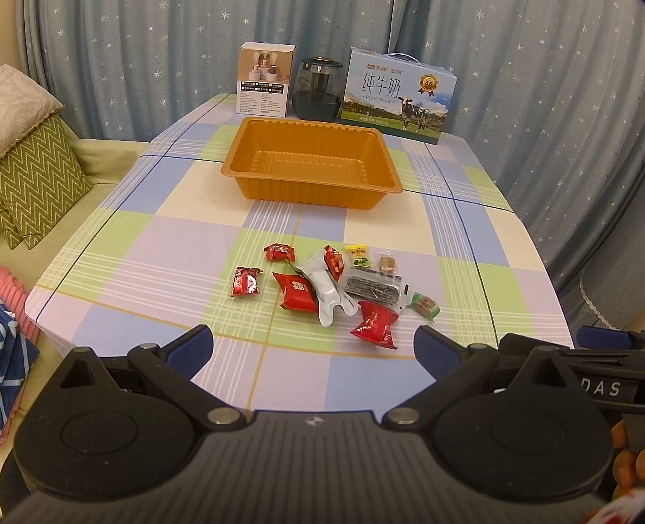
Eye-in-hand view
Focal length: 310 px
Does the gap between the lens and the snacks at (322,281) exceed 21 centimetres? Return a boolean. True
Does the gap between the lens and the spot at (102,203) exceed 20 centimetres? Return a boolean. True
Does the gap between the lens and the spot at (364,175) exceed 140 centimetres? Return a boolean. False
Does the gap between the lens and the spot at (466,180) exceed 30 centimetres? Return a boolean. True
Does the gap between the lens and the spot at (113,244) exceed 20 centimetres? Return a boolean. True
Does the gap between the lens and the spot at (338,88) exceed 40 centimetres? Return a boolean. True
